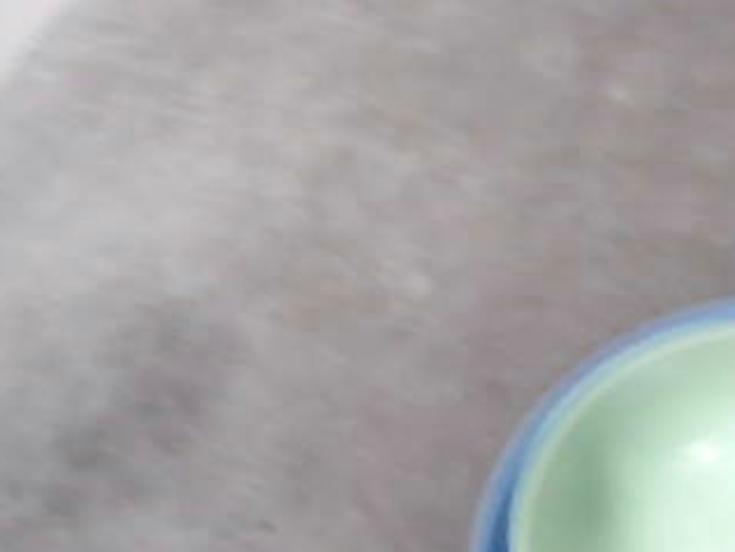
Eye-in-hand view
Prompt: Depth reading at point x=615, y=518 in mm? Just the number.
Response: 371

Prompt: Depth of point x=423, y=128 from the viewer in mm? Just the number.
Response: 576

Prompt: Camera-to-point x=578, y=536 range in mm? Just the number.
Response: 359

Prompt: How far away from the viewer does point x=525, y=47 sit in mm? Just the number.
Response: 574

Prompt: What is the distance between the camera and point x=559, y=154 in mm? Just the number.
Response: 516

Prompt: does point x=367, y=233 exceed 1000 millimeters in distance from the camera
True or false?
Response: False

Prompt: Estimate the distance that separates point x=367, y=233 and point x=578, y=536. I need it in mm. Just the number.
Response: 234

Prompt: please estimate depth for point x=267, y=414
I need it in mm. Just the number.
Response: 507

